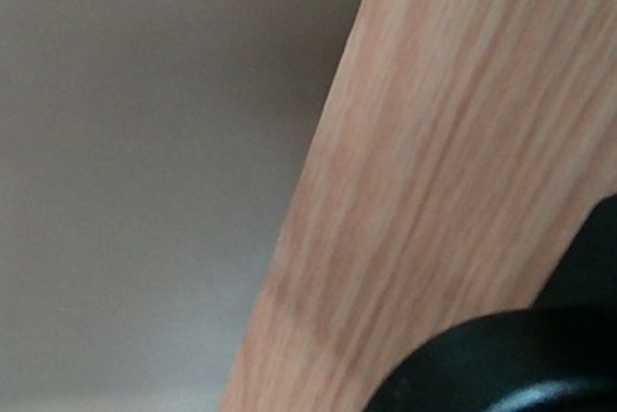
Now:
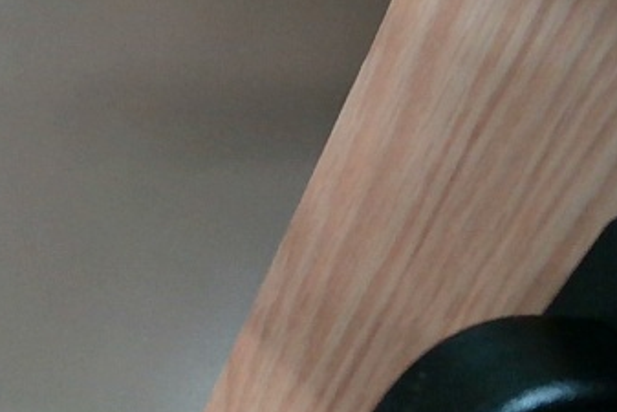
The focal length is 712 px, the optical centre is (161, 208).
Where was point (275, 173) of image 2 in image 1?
[168, 124]
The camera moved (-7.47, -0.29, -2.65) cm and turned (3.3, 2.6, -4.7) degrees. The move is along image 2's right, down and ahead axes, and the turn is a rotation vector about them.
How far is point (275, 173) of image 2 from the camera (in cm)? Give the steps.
In image 1: (168, 124)
Lens distortion: small
Without the rotation = (168, 124) rotated by (-3.3, -2.6, 4.7) degrees = (141, 165)
Parallax in x = 141 - 275 = -134 px
Pixels from centre = 141 - 161 = -20 px
Depth = (focal length * move right - pixels from centre * move ahead) / parallax = (712 * (-7.47) - (-20) * (-2.65)) / (-134) = (-5318.64 - 53) / (-134) = -5371.64 / (-134) = 40.1 cm
